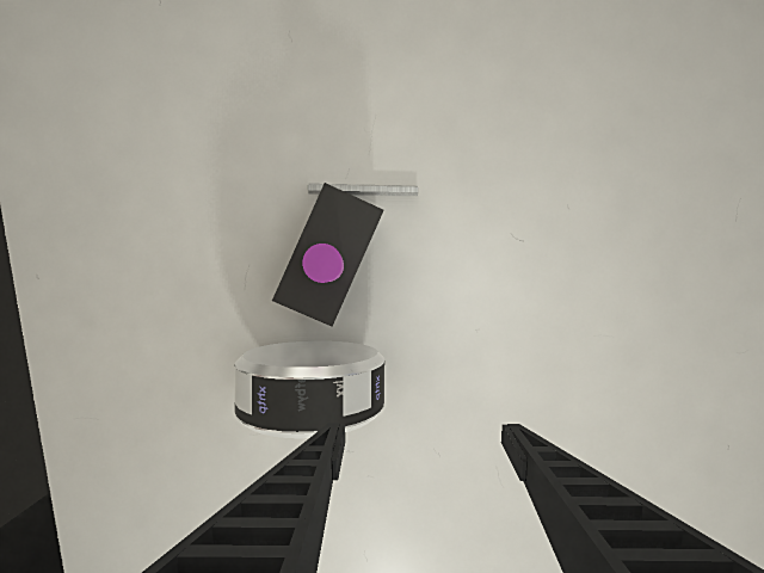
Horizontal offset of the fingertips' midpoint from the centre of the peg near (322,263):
6.6 centimetres
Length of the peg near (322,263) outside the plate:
3.6 centimetres
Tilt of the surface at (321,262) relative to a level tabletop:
0°
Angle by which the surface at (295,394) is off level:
5°
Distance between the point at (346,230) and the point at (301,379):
8.3 centimetres
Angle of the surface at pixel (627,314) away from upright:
90°
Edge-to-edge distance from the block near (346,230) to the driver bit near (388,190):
0.4 centimetres
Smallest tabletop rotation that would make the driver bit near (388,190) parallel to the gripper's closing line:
0°
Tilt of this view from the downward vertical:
5°
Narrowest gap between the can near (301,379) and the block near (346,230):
1.6 centimetres
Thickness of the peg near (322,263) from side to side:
1.8 centimetres
